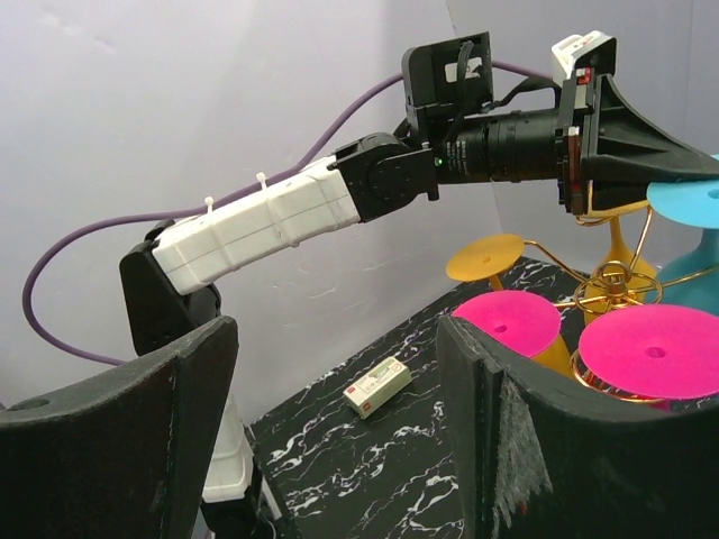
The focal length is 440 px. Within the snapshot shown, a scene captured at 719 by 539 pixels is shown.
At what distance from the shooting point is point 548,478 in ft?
0.223

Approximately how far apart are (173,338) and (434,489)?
403mm

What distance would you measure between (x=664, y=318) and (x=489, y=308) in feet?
0.346

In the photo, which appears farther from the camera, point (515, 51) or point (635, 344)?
point (515, 51)

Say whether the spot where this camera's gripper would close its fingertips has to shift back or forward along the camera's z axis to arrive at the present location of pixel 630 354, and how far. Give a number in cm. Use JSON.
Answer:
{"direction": "forward", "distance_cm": 8.4}

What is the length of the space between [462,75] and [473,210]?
701 mm

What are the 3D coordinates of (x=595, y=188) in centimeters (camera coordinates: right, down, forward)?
(17.7, -6.4, 32.9)

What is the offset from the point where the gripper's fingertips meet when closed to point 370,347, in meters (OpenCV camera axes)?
(0.029, 0.137, 0.775)

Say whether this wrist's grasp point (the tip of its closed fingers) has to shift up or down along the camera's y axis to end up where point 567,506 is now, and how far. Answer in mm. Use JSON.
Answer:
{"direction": "down", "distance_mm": 19}

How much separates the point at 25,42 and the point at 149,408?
741 millimetres

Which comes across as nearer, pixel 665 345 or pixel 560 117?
pixel 665 345

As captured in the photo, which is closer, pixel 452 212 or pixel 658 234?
pixel 658 234

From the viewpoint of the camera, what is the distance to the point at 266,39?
0.731 metres

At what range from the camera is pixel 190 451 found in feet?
0.344

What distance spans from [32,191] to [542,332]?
0.714m

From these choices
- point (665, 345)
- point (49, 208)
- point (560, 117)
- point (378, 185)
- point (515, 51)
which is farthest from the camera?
point (515, 51)

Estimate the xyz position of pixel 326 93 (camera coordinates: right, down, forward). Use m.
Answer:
(-0.061, -0.326, 0.799)

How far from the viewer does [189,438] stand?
0.340 ft

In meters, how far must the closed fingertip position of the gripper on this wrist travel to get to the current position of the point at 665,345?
0.190

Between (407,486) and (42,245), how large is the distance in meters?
0.644

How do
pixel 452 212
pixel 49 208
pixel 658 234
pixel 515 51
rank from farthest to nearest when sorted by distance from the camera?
pixel 452 212 → pixel 515 51 → pixel 658 234 → pixel 49 208

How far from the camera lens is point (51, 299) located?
68.4 centimetres

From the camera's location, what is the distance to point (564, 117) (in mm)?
322

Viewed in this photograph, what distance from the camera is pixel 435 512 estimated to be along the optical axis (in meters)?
0.560

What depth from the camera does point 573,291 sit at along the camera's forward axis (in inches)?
33.41

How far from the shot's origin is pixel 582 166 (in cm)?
31.2

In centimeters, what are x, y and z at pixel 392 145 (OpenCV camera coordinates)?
(2.6, -10.5, 36.1)
